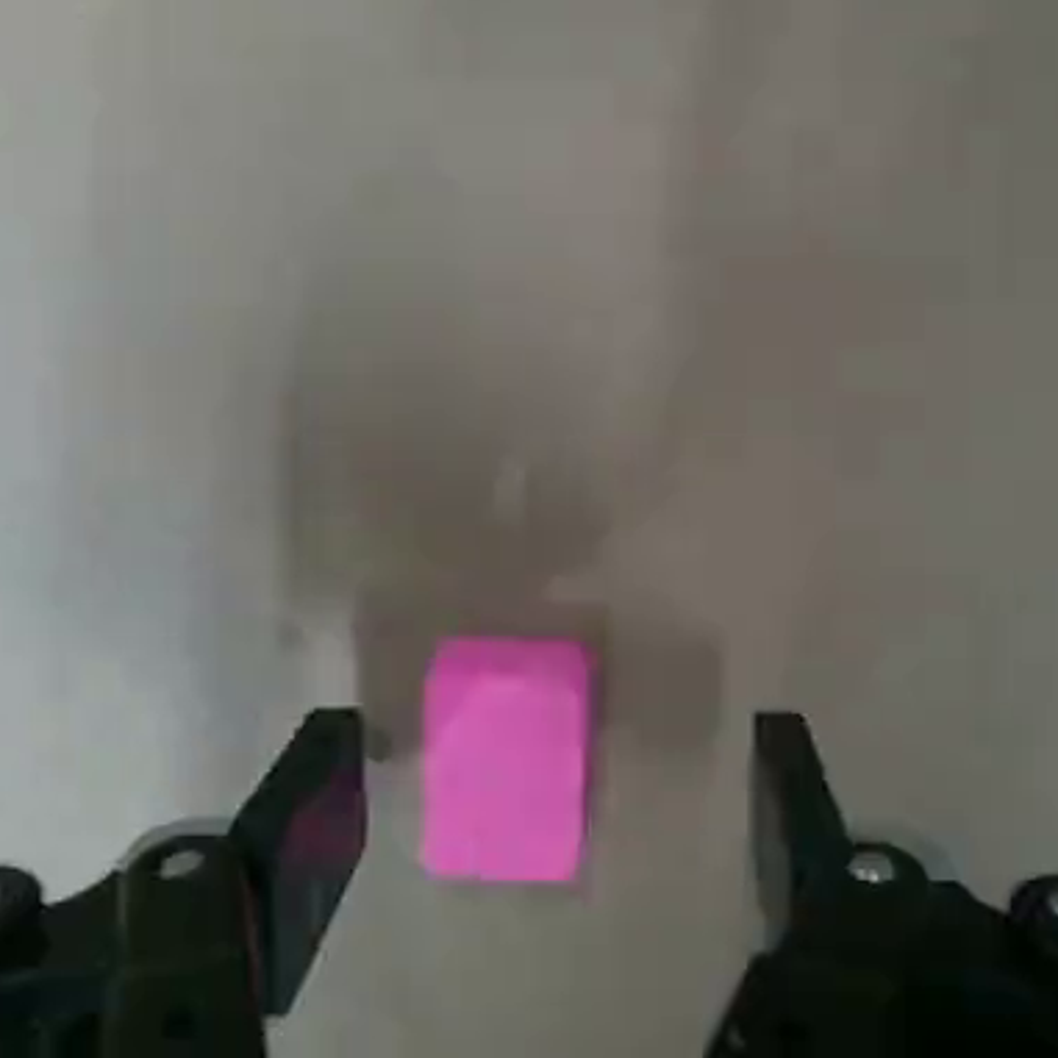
> what length is the small pink rectangular block
A: 2.0 cm
B: 3.5 cm
C: 0.7 cm
D: 1.2 cm
B
> What width must the gripper clear to close on the small pink rectangular block?
A: 0.6 cm
B: 2.3 cm
C: 1.2 cm
B
> At what distance from the camera does the small pink rectangular block appear?
A: 3.8 cm
B: 7.5 cm
C: 15.0 cm
C
